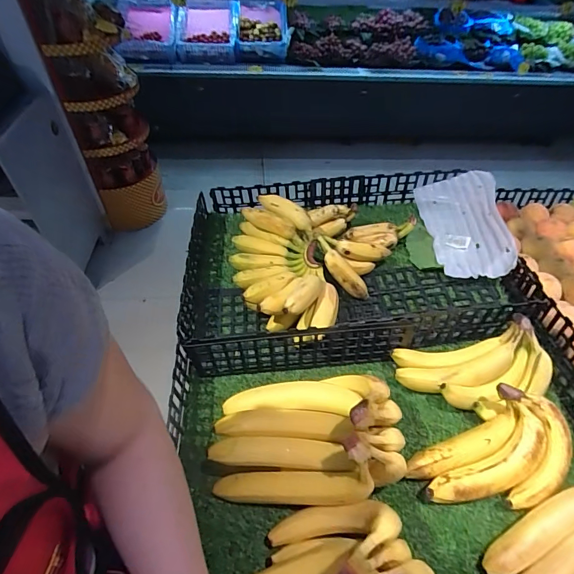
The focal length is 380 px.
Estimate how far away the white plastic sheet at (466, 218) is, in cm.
83.2
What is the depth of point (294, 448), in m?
0.47
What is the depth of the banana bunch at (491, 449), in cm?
53.7
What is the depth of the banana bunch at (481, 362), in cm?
60.9
